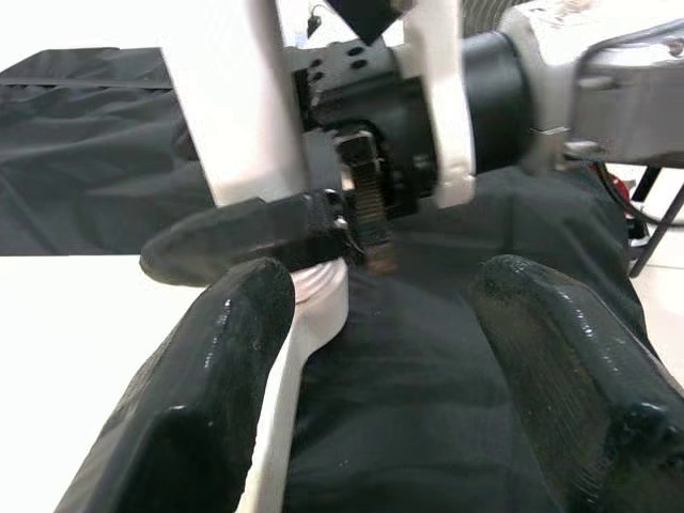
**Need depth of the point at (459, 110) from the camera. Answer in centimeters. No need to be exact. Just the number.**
12

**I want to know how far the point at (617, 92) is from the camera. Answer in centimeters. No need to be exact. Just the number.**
12

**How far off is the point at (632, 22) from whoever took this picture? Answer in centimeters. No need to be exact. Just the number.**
12

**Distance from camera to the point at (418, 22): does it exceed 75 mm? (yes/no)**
yes

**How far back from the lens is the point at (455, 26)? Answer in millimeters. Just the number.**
109

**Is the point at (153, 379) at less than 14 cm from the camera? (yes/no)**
yes

